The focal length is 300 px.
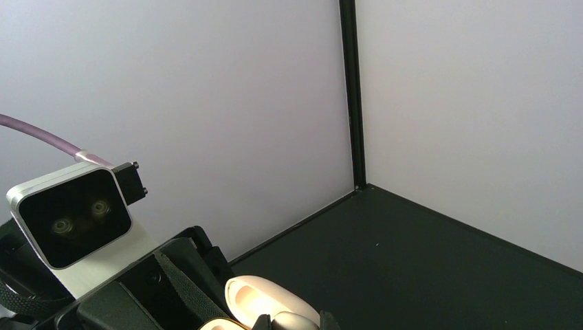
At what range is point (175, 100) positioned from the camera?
60.4cm

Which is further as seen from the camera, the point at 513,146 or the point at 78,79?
the point at 513,146

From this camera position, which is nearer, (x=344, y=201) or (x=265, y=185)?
(x=265, y=185)

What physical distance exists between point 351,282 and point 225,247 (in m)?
0.339

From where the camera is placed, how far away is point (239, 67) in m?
0.661

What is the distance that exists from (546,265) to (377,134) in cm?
47.2

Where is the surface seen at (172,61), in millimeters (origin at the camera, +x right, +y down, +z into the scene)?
(-226, -205, 581)

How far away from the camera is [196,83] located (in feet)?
2.031

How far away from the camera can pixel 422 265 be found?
0.624 m

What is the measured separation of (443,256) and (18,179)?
0.815 meters

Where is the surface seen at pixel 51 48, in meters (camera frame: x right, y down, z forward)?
(-0.381, -0.189, 0.474)

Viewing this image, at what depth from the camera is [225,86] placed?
655mm

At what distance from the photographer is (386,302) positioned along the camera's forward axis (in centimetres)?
56.0

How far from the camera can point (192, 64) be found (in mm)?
602

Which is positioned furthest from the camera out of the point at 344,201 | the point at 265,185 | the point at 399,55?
the point at 344,201

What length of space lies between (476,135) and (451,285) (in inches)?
12.31

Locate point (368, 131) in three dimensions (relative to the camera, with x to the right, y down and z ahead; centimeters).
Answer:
(23.9, -10.2, 88.3)

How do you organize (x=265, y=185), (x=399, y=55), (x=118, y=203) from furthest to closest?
(x=265, y=185)
(x=399, y=55)
(x=118, y=203)

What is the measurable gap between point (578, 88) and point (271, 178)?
0.625m

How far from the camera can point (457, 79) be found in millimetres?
615

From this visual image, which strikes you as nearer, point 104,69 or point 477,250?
point 104,69

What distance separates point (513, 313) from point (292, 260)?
42.3 centimetres

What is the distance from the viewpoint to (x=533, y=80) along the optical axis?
511 millimetres
